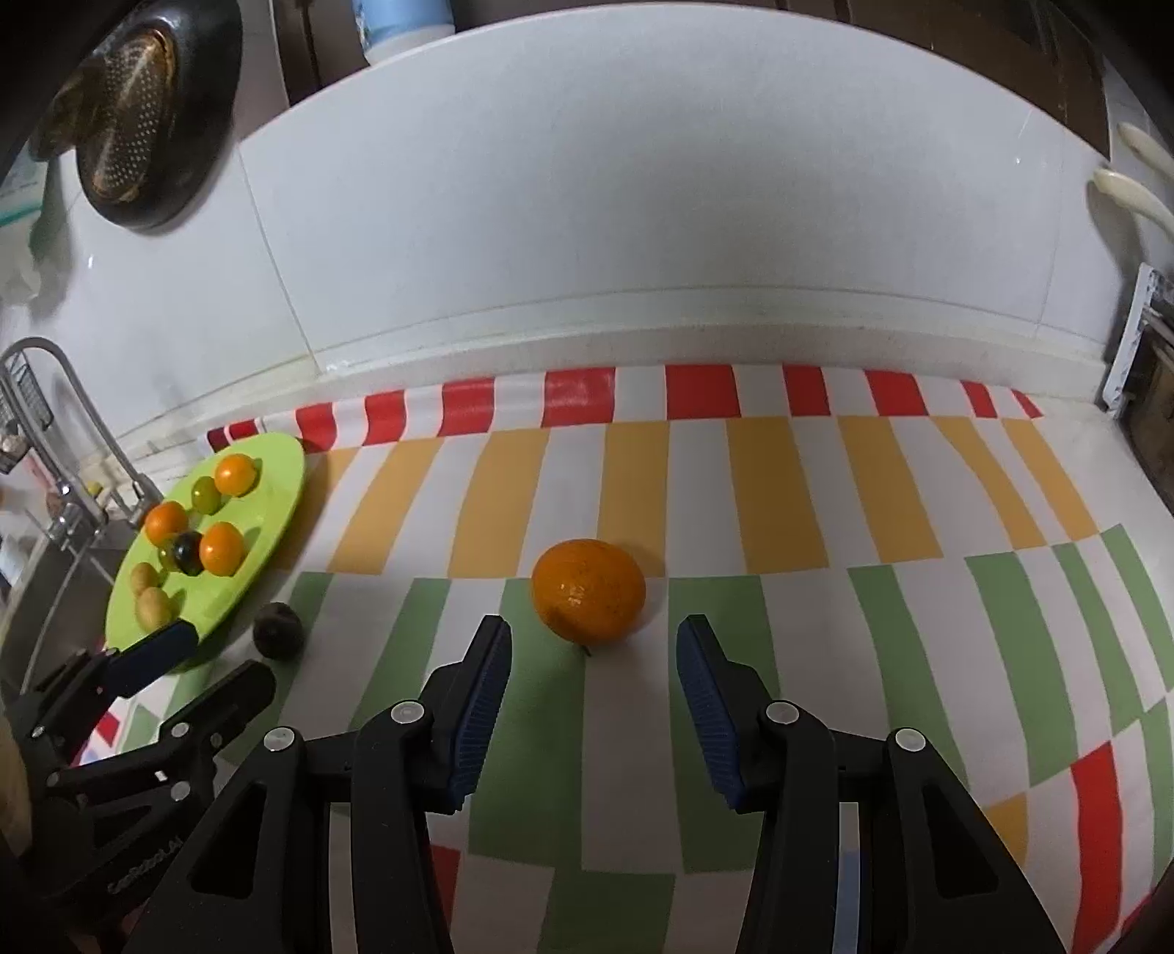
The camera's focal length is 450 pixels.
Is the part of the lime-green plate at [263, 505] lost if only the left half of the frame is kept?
no
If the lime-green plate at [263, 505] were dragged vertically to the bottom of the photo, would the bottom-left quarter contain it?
yes
